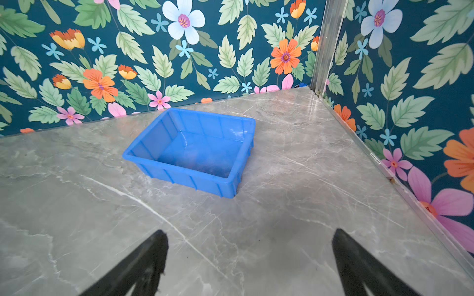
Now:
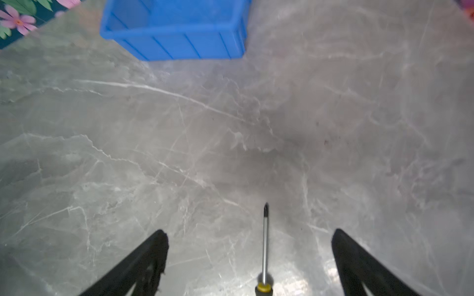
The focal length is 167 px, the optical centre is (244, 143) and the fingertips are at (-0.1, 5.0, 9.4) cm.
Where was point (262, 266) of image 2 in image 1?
out of view
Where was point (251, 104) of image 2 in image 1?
[230, 251]
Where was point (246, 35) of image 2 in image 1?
[239, 180]
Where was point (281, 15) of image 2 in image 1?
[271, 172]
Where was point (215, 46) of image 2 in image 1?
[211, 187]
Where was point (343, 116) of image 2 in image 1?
out of view
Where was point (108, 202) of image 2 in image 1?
out of view
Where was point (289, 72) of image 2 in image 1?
[271, 226]
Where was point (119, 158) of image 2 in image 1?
[67, 279]
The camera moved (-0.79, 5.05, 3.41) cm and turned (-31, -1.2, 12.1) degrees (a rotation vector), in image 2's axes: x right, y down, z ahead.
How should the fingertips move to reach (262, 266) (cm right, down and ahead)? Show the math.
Same point in image 1: out of view, so can't triangulate
Estimated depth ≈ 17.8 cm
Right of the camera ≈ 1.9 cm
Down from the camera ≈ 12.3 cm
From the fingertips = (right, down, depth) − fingertips = (1.9, 12.3, 17.8) − (-0.1, 5.0, 9.4) = (2.0, 7.3, 8.4) cm
Would closing now pinch that exact spot? no
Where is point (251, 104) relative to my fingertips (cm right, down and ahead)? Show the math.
Same point in image 1: (230, 251)
Lens distortion: small, but non-square pixels can throw off triangulation
Estimated depth ≈ 21.6 cm
Right of the camera ≈ 0.9 cm
Down from the camera ≈ -4.8 cm
From the fingertips = (right, down, depth) − fingertips = (0.9, -4.8, 21.6) − (-0.1, 5.0, 9.4) = (1.0, -9.8, 12.2) cm
Would closing now pinch that exact spot? no
